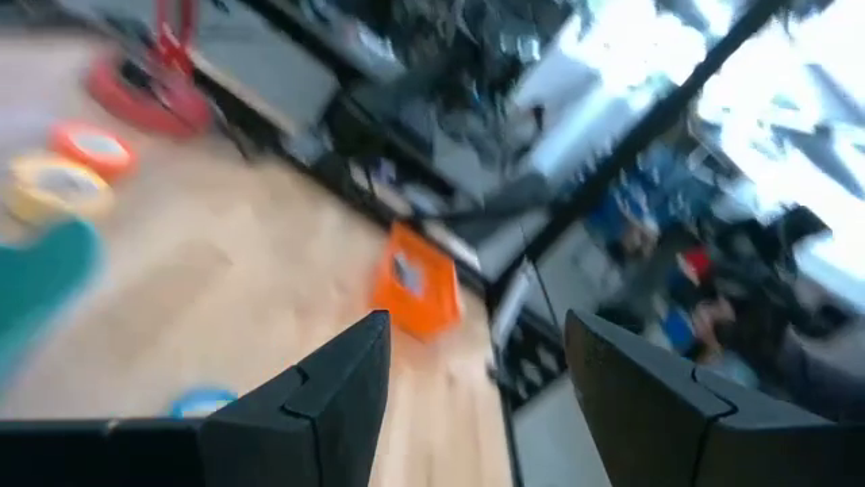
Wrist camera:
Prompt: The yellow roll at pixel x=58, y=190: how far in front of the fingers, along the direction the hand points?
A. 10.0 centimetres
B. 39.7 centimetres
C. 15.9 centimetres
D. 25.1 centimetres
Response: D

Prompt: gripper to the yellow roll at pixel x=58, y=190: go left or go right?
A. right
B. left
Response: B

